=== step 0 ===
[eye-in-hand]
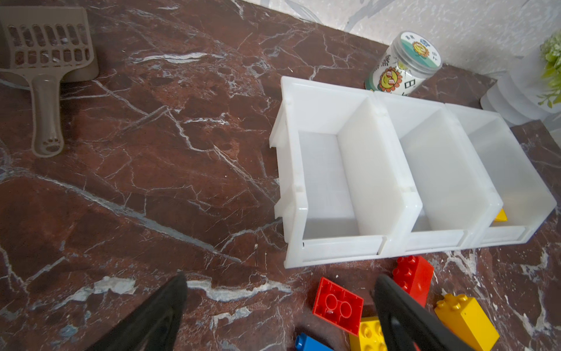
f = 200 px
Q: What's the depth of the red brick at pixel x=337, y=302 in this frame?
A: 19.8 cm
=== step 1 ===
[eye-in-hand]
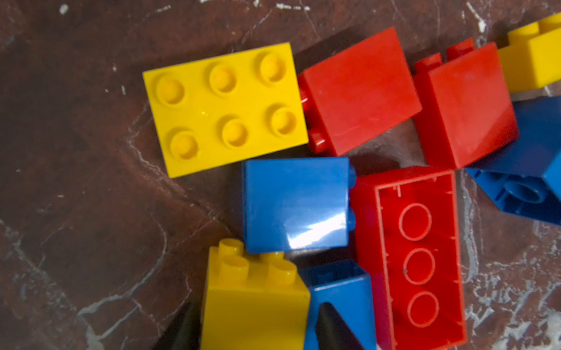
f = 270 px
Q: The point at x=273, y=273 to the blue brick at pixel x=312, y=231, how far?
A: 2.2 cm
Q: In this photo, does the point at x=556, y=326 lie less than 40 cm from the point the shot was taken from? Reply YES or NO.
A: YES
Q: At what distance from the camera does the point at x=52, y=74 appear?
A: 8.8 cm
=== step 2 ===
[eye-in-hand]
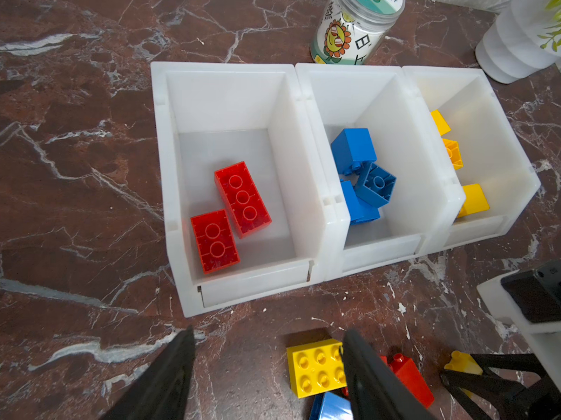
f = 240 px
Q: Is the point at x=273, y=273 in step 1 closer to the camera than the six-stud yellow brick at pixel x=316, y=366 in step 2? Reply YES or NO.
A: YES
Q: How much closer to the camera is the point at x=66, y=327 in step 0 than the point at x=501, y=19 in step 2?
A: 24.7 cm
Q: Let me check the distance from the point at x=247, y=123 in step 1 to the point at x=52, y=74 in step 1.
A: 7.3 cm
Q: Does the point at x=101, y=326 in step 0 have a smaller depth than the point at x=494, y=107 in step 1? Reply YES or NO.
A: NO
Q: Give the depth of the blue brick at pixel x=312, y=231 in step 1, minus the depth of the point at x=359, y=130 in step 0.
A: -15.4 cm
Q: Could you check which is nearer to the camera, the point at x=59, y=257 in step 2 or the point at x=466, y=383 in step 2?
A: the point at x=59, y=257 in step 2
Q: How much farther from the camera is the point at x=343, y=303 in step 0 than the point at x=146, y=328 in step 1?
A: 9.6 cm
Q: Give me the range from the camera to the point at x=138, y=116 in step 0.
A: 24.0 cm
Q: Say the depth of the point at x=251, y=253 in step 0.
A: 21.2 cm
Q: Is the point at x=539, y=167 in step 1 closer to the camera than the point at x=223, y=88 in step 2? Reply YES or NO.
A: YES
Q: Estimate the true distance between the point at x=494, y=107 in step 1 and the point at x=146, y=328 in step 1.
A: 16.2 cm
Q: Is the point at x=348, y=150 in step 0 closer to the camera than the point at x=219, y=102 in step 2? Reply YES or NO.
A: NO
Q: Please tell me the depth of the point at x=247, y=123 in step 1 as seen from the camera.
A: 8.5 cm
